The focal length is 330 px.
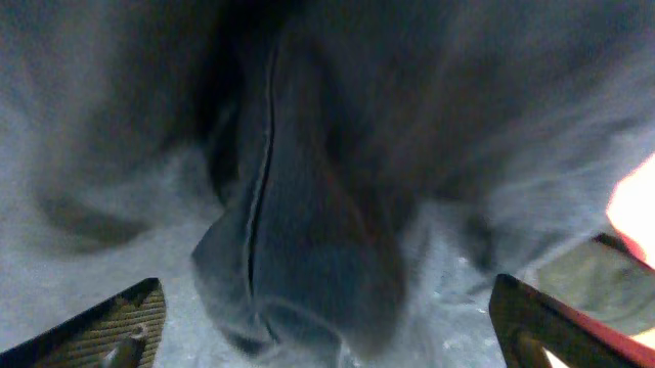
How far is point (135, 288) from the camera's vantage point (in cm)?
8.5

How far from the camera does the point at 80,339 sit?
6.6cm

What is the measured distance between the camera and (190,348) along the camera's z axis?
0.212 meters

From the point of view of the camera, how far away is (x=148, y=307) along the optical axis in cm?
8.9

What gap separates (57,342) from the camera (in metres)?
0.062

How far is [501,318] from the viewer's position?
0.089m

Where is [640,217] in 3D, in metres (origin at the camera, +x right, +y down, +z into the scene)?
(0.183, 0.020, 0.191)

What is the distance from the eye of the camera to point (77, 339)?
6.6cm

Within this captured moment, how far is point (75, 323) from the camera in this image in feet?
0.226

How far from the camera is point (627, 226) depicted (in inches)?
7.63
